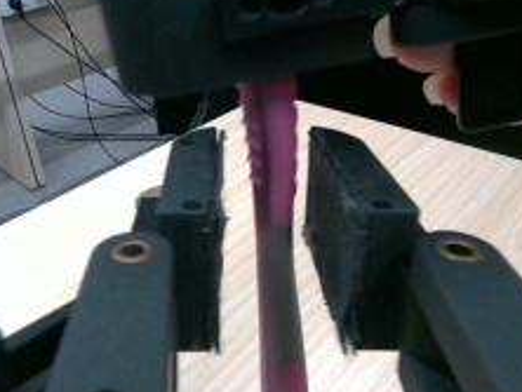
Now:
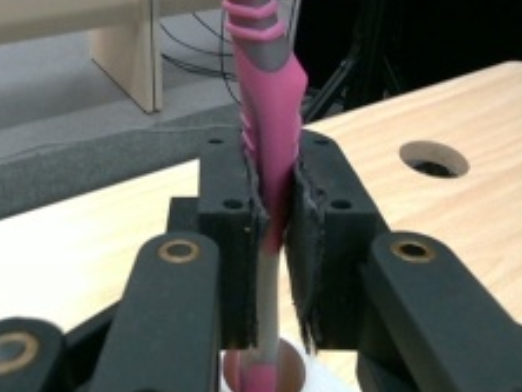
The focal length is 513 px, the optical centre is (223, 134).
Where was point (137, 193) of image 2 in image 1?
out of view
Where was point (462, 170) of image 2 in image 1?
hidden
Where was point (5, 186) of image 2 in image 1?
out of view
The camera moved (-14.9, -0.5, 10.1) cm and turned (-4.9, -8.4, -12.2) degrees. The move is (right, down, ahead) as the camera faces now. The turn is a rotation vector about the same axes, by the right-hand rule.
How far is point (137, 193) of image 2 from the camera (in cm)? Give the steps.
In image 1: out of view, so can't triangulate
Estimated depth ≈ 33.0 cm
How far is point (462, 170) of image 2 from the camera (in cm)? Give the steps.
In image 1: hidden, so can't triangulate
Estimated depth ≈ 36.8 cm
